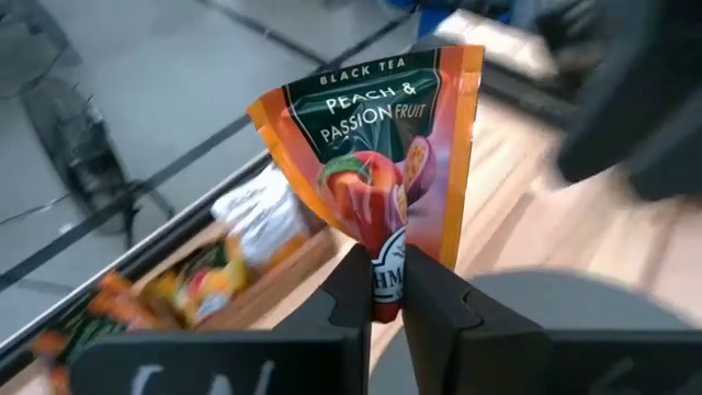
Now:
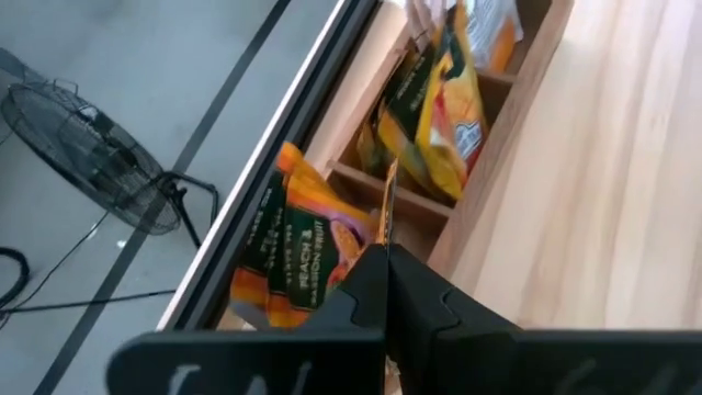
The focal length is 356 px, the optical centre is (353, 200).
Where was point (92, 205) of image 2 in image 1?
[60, 182]
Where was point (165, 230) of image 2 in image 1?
[106, 235]
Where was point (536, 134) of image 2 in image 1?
[285, 307]
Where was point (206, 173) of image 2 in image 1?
[172, 197]
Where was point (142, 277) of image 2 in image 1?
[67, 265]
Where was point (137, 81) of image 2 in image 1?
[156, 94]
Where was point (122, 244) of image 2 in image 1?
[66, 229]
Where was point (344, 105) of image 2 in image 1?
[202, 239]
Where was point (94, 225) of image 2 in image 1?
[52, 201]
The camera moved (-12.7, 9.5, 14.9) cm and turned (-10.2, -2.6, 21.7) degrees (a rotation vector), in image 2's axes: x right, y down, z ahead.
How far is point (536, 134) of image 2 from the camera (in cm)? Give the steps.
Match in image 1: (285, 307)
Lens distortion: small
Corrected for the turn = (285, 307) rotated by (10.2, 2.6, -21.7) degrees = (334, 255)
Disparity in x = 334 - 536 = -202 px
Pixels from centre = 334 - 353 = -19 px
Depth = (focal length * move right - pixels from centre * move ahead) / disparity = (356 * (-12.7) - (-19) * 14.9) / (-202) = (-4521.2 - (-283.1)) / (-202) = -4238.1 / (-202) = 21.0 cm
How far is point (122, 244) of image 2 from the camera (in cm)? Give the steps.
Match in image 1: (66, 229)
Lens distortion: small
Corrected for the turn = (66, 229) rotated by (10.2, 2.6, -21.7) degrees = (115, 263)
Disparity in y = 263 - 244 = 19 px
Pixels from centre = 263 - 200 = 63 px
Depth = (focal length * move down - pixels from centre * move ahead) / disparity = (356 * 9.5 - 63 * 14.9) / 19 = (3382 - 938.7) / 19 = 2443.3 / 19 = 128.6 cm
